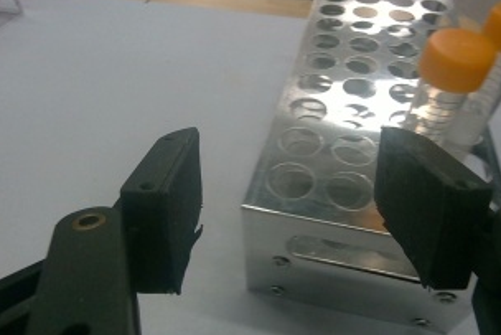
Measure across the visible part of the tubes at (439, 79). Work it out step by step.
Physical size ≈ 1.7 cm
Opposite edges: (419, 69), (468, 94)
Size in the image = √((468 − 419)² + (94 − 69)²) = 55 px
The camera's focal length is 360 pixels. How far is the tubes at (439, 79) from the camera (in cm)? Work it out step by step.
Distance from the camera = focal length × physical size ÷ size in the image = 360 × 1.7 ÷ 55 = 11.1 cm
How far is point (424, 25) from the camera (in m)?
0.238
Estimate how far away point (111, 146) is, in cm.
26.3
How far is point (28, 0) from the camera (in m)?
0.433
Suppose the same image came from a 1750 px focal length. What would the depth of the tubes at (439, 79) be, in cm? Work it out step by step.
Distance from the camera = focal length × physical size ÷ size in the image = 1750 × 1.7 ÷ 55 = 54.1 cm
